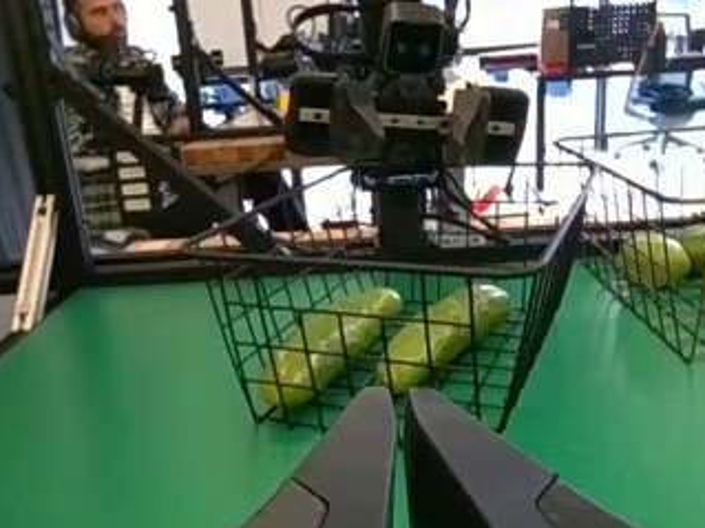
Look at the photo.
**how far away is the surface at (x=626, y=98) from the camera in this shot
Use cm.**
299.3 centimetres

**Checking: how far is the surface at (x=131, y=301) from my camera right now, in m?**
0.725 metres

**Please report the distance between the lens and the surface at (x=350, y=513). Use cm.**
6.7 centimetres

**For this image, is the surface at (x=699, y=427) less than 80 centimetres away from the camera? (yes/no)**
yes

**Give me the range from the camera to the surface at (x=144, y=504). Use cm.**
39.2 centimetres

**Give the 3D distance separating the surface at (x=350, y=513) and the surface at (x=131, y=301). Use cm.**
69.5 centimetres

